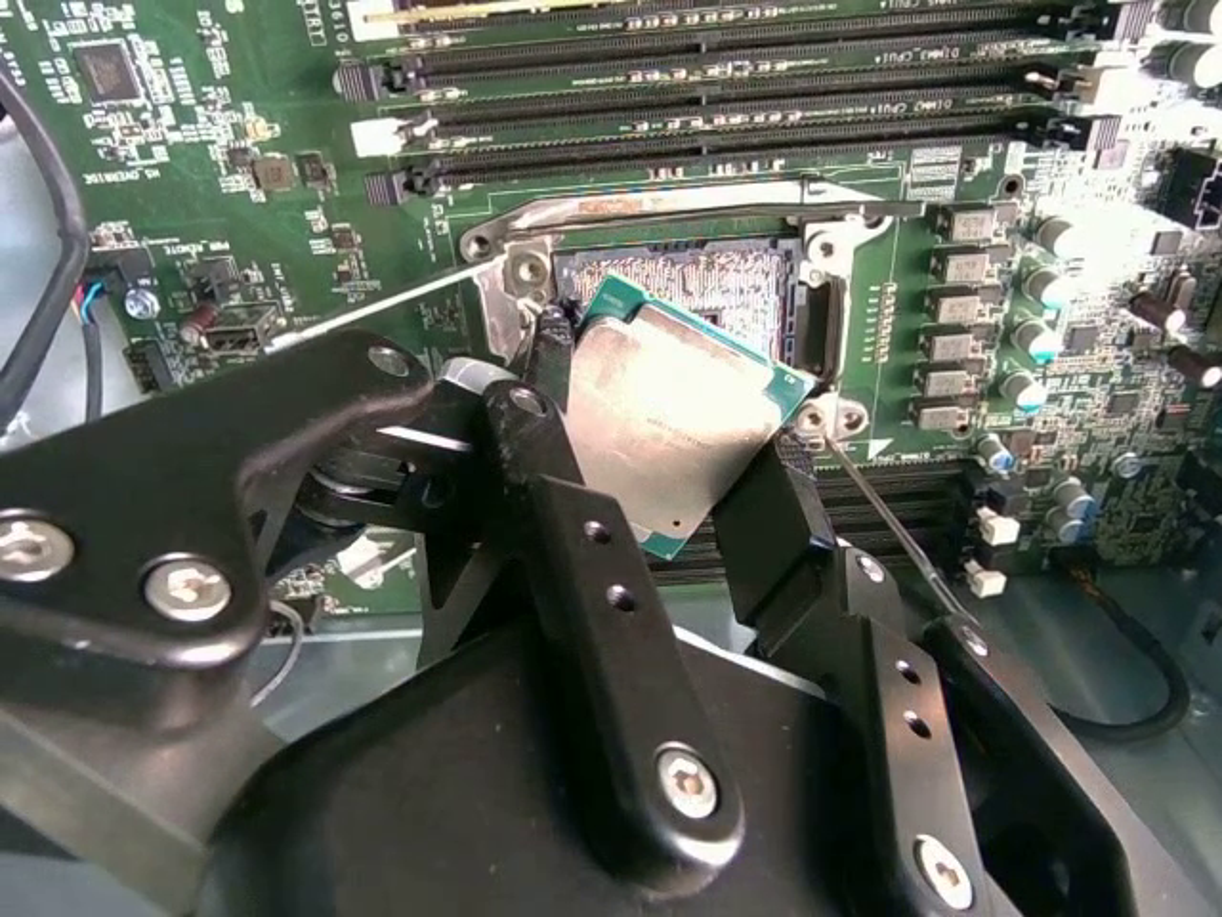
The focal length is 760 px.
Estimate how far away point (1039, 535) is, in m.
0.23
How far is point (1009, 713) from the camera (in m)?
0.10
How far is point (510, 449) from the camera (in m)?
0.10
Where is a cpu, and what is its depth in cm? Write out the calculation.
Location: (673, 404)
Opposite edges: (582, 333), (741, 471)
Apparent size = sqrt((741 - 582)^2 + (471 - 333)^2) = 211 px
Actual size: about 4.1 cm
Distance from the camera = focal length * actual size / apparent size = 760 * 4.1 / 211 = 14.8 cm
